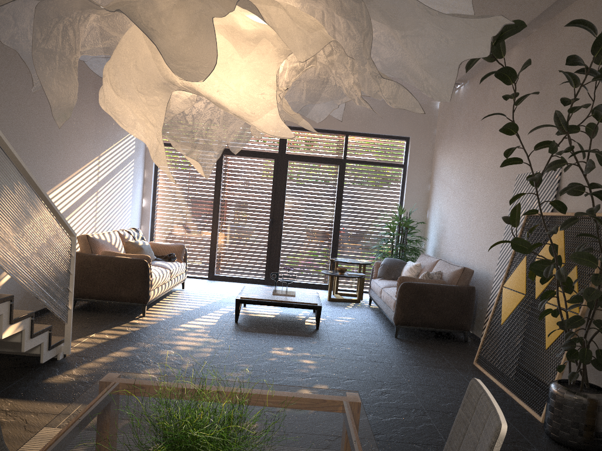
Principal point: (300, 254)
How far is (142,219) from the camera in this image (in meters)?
9.40

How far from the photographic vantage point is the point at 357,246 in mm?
9653

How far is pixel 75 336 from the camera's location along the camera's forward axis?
16.7 ft

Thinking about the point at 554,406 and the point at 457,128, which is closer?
the point at 554,406

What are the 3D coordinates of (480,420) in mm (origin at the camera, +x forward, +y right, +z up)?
(1511, 520, -484)

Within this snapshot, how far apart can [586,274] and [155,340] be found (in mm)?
3942

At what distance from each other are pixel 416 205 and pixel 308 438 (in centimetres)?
822

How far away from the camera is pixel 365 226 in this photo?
9624 millimetres

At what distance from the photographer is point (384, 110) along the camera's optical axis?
928cm

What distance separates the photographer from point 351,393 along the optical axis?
205cm

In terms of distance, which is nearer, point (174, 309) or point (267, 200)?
point (174, 309)

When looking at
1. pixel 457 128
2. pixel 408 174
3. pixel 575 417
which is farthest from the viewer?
pixel 408 174

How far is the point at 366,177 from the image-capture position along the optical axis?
9.55 m

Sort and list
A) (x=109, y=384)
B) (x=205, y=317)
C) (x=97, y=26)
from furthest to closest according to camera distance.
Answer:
1. (x=205, y=317)
2. (x=109, y=384)
3. (x=97, y=26)

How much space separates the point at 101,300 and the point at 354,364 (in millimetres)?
3163

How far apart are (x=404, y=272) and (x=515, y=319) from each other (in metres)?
3.00

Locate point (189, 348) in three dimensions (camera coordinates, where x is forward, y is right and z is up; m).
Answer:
(5.02, -1.08, -0.91)

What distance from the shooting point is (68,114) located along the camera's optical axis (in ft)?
3.30

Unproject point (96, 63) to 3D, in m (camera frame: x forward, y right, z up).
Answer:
(1.42, -0.56, 0.52)

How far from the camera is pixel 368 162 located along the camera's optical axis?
947cm

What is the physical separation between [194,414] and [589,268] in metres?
3.67

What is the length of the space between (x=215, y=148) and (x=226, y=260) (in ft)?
27.7
